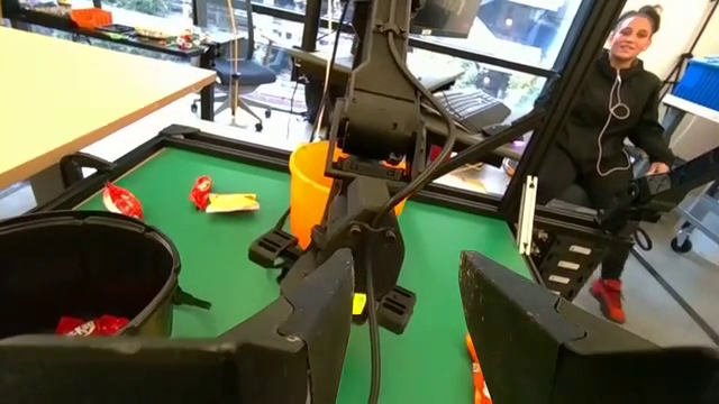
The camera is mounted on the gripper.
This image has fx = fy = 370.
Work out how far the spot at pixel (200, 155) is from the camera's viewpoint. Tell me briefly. 72.6 cm.
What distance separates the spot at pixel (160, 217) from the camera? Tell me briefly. That's 54.3 cm.
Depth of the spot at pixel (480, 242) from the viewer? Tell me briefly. Roughly 66.8 cm from the viewpoint.
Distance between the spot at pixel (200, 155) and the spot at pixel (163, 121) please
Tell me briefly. I get 15.3 cm.
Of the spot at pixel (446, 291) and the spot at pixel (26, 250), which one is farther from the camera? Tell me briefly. Probably the spot at pixel (446, 291).
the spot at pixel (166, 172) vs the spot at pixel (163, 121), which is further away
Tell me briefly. The more distant is the spot at pixel (163, 121).
